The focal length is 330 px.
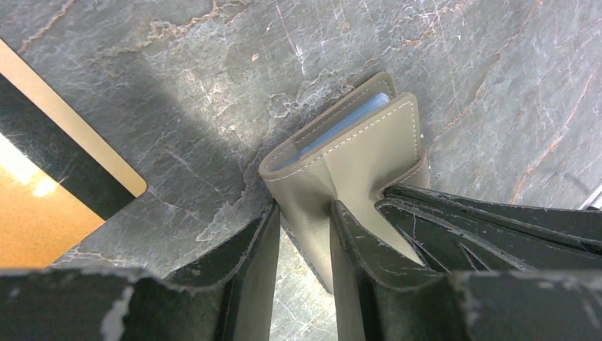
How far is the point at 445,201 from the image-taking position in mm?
138

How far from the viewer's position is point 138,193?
12.0cm

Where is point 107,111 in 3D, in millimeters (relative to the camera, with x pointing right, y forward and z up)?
(-63, 108, 19)

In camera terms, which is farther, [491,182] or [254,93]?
[491,182]

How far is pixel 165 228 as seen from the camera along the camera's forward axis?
0.130 meters

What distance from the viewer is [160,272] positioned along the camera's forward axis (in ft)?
0.444

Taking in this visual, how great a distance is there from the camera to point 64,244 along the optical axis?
0.371 feet

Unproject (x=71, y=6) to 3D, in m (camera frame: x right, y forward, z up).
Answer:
(-0.066, 0.095, 0.047)

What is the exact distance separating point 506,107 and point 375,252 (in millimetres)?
196

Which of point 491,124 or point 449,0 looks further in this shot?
point 491,124

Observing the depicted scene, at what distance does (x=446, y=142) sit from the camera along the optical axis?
7.98 inches

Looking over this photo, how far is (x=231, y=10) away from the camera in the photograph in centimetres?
11.7

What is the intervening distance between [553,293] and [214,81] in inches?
4.53

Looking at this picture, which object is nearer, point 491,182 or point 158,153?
point 158,153

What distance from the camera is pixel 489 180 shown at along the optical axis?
9.59 inches

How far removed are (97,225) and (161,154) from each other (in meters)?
0.033

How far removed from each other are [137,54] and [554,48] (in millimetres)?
274

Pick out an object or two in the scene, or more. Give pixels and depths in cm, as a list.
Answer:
- olive card holder (367,142): 13.9 cm
